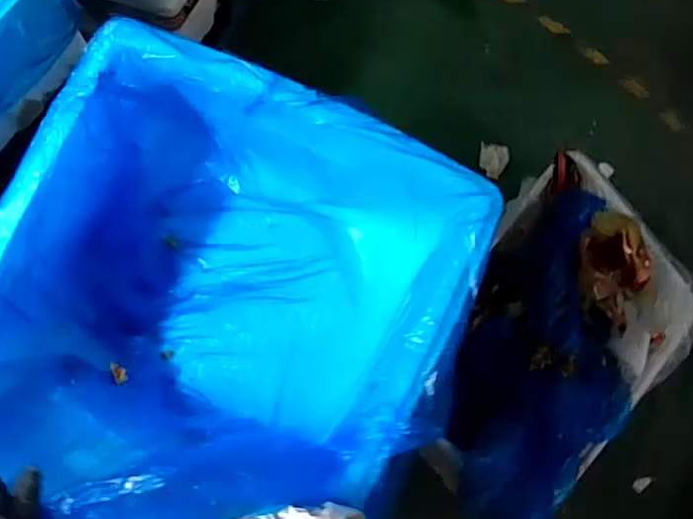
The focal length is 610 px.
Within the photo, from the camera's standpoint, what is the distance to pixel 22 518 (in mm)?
363

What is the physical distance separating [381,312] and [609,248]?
495mm

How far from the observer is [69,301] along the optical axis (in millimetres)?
571

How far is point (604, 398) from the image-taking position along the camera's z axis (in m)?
0.947

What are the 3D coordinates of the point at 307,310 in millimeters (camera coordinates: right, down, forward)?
(-41, 54, 645)

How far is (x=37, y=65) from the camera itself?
615 millimetres

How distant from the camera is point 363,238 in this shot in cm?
66.0

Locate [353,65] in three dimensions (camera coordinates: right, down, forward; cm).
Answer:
(3.4, -42.3, 129.3)

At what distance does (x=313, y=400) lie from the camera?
1.984 feet

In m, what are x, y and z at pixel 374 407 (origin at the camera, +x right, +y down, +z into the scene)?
(0.024, 0.113, 0.464)

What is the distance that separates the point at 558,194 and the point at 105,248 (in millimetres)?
777

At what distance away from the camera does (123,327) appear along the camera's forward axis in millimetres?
610

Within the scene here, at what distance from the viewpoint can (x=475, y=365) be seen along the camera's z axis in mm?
1018

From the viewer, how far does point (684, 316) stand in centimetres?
100.3
